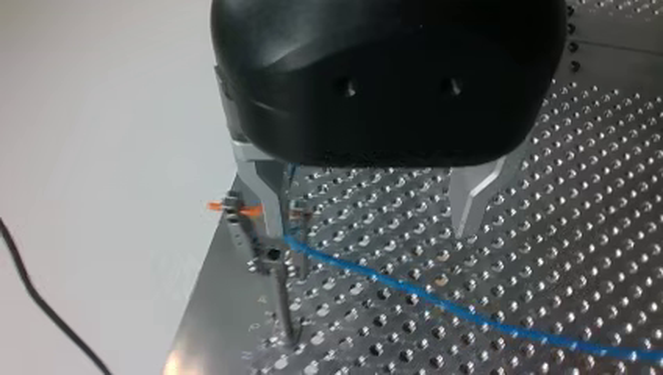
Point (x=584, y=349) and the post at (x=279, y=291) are 21.6 cm apart.
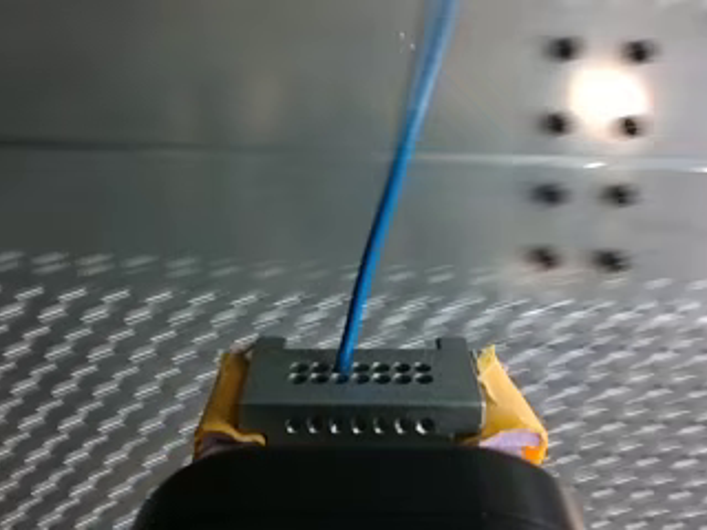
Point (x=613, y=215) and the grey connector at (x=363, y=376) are 22.1 cm apart.
